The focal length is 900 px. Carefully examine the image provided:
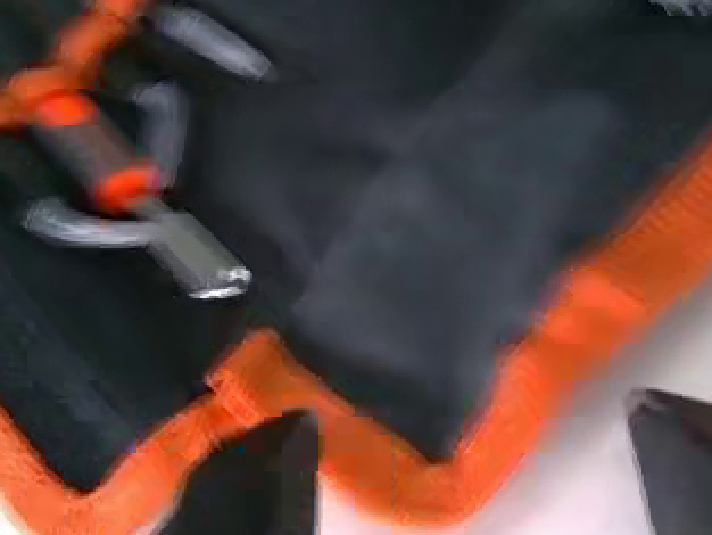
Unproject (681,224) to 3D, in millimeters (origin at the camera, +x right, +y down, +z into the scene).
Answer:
(41, -5, 112)

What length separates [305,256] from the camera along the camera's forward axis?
0.139 m

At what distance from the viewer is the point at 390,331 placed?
0.124 meters

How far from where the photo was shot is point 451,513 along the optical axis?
0.109 metres

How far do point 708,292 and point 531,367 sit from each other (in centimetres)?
2.5

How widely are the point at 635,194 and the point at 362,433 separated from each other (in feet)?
0.154

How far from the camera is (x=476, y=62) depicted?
0.141 meters

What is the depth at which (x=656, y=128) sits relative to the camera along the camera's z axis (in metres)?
0.117

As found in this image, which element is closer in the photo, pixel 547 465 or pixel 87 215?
pixel 547 465

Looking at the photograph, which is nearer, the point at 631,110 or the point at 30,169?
the point at 631,110

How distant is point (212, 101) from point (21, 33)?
0.061 m

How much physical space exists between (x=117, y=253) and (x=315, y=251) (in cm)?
4.0

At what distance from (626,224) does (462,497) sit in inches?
1.58

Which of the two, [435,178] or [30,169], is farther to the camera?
[30,169]

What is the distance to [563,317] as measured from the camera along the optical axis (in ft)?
0.364

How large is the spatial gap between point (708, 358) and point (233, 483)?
0.064 metres

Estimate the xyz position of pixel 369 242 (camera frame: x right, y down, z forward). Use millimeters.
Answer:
(2, -3, 131)

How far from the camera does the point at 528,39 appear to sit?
0.137 metres

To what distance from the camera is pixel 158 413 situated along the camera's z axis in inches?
5.18

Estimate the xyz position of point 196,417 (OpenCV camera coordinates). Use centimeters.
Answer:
(-2.3, 2.2, 12.9)

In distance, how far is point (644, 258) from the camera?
111 millimetres
